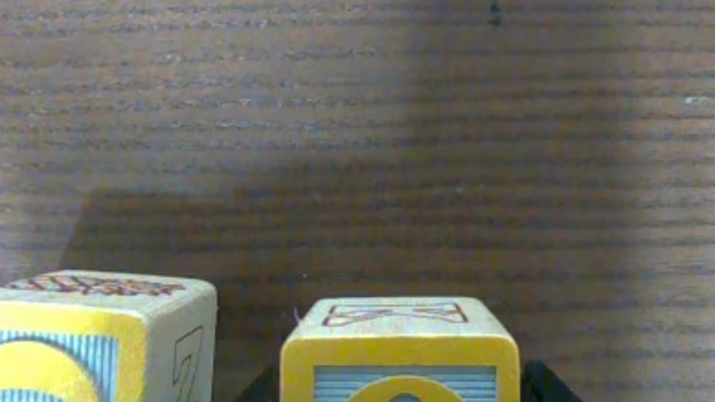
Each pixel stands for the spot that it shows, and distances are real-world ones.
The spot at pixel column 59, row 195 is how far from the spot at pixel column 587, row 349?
3.8 inches
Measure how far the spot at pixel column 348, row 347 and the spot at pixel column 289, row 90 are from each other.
1.9 inches
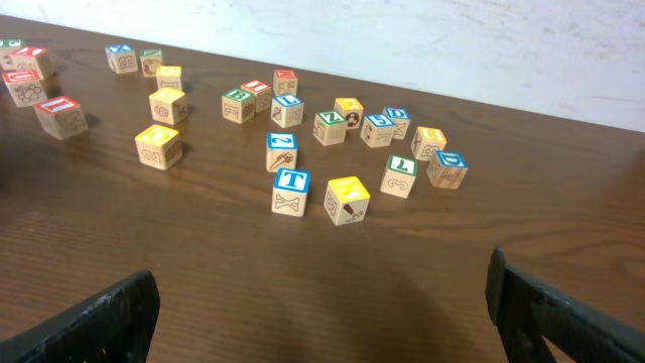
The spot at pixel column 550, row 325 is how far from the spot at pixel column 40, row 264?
11.6 inches
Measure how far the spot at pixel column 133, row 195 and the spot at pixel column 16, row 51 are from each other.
11.9 inches
